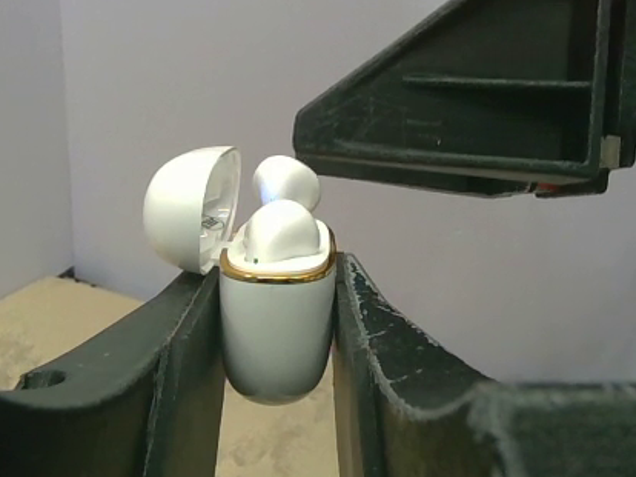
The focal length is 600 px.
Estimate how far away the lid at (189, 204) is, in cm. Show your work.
Actual span ≈ 2.3 cm
Opposite edges: (182, 267), (197, 150)
Span in pixels = √((197 − 182)² + (267 − 150)²) = 118 px
Distance from the camera = focal length × actual span ÷ span in pixels = 600 × 2.3 ÷ 118 = 11.7 cm
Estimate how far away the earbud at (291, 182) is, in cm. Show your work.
Actual span ≈ 1.7 cm
Opposite edges: (254, 176), (320, 187)
Span in pixels = √((320 − 254)² + (187 − 176)²) = 67 px
Distance from the camera = focal length × actual span ÷ span in pixels = 600 × 1.7 ÷ 67 = 15.2 cm
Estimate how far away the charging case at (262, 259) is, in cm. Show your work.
Actual span ≈ 4.9 cm
Opposite edges: (199, 149), (324, 368)
Span in pixels = √((324 − 199)² + (368 − 149)²) = 252 px
Distance from the camera = focal length × actual span ÷ span in pixels = 600 × 4.9 ÷ 252 = 11.7 cm
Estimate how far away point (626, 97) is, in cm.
16.8
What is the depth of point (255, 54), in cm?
73.1
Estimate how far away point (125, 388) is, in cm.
6.4
